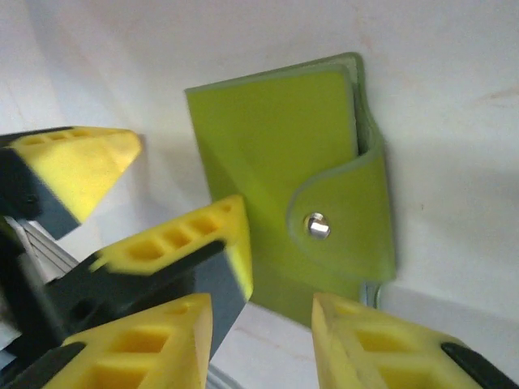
### At what distance from the camera does the point at (211,251) appear?
A) 149mm
B) 103mm
B)

### At what distance from the camera does the worktop @ (454,73) appear?
A) 85mm
B) 165mm
A)

### At what distance from the camera does the point at (59,57) appear?
A) 483mm
B) 235mm
B)

### At what distance from the camera does the point at (336,204) appear?
A) 109mm
B) 196mm
A)

### At what distance from the camera does the point at (45,177) appear?
A) 169mm
B) 361mm
C) 79mm
A)

### At what distance from the camera does the point at (47,195) appear?
A) 123mm
B) 173mm
C) 244mm
D) 344mm
B)

### How far is the point at (191,159) from me, looking through this camera?
A) 176mm
B) 358mm
A)

### Straight-line distance, the point at (45,177) to the worktop @ (454,73)?
A) 44mm
B) 21mm
C) 188mm
D) 91mm
C)

